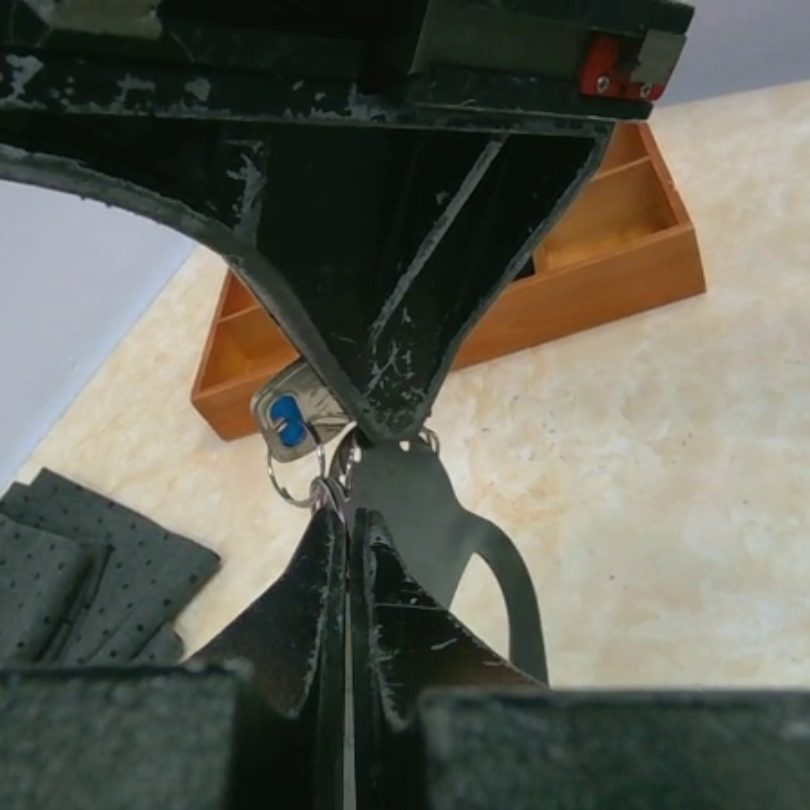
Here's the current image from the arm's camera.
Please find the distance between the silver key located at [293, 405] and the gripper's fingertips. It measures 3.0 centimeters.
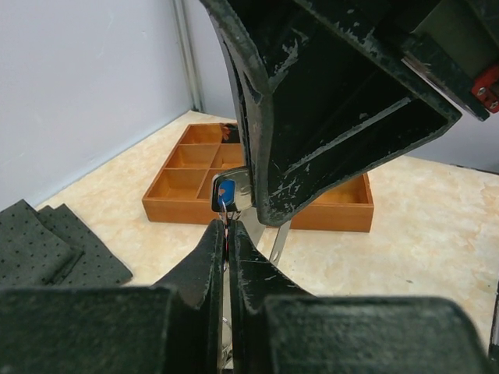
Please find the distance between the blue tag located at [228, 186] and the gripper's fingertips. It measures 2.5 centimeters.
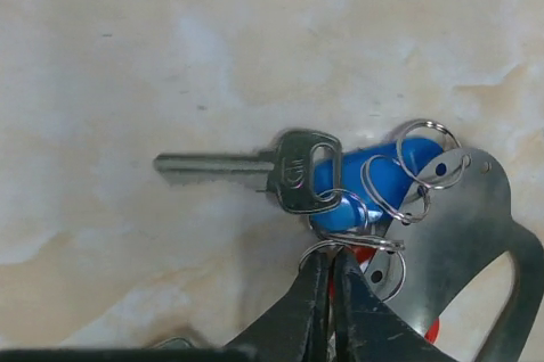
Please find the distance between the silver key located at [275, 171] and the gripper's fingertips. It measures 3.4 centimeters.
